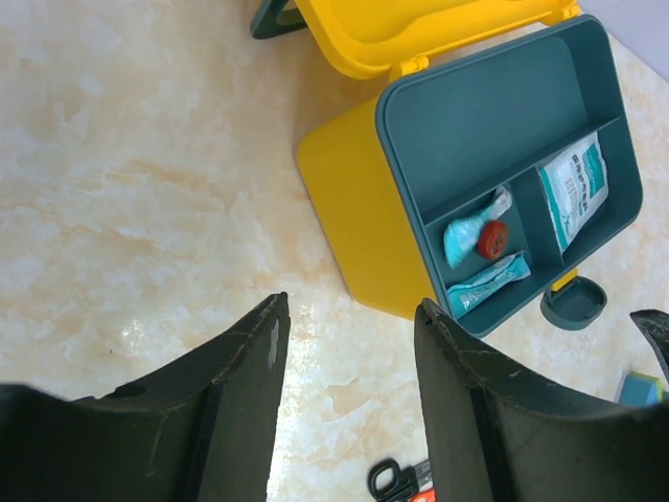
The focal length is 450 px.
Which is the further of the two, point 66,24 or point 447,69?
point 66,24

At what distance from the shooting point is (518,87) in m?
0.312

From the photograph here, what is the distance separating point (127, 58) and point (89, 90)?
3.2cm

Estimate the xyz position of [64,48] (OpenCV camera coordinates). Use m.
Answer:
(-0.164, -0.123, 0.277)

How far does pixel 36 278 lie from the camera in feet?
0.899

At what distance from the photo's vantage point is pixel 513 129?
310mm

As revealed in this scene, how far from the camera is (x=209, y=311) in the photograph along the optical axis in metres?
0.321

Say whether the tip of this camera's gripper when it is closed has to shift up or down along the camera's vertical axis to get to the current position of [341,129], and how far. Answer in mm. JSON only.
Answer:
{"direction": "up", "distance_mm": 94}

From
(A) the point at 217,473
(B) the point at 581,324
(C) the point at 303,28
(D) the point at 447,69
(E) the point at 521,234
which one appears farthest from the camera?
(C) the point at 303,28

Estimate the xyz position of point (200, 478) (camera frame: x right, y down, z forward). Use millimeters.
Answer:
(-20, 33, 66)

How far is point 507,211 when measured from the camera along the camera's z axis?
1.017 ft

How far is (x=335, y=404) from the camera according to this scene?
0.370 meters

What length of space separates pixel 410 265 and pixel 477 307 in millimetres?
61

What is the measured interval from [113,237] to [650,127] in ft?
2.106

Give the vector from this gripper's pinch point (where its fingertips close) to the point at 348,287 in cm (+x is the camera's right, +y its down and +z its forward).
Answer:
(0.7, 1.0, 21.4)

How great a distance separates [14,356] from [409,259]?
0.788 ft

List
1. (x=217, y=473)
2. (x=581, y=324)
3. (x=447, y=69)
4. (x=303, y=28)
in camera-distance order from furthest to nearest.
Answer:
1. (x=303, y=28)
2. (x=581, y=324)
3. (x=447, y=69)
4. (x=217, y=473)

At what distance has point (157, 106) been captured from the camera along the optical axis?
301 mm

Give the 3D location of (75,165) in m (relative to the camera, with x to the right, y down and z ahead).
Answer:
(-0.159, -0.052, 0.281)

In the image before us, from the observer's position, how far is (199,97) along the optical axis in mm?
314

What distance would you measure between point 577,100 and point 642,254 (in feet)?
1.096

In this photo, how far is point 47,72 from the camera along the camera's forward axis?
273mm

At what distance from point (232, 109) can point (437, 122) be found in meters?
0.146

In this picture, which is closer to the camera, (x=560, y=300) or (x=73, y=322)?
(x=73, y=322)

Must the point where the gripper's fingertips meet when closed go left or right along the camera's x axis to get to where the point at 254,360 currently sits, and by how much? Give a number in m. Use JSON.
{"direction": "left", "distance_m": 0.022}

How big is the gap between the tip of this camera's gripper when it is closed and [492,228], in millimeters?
175
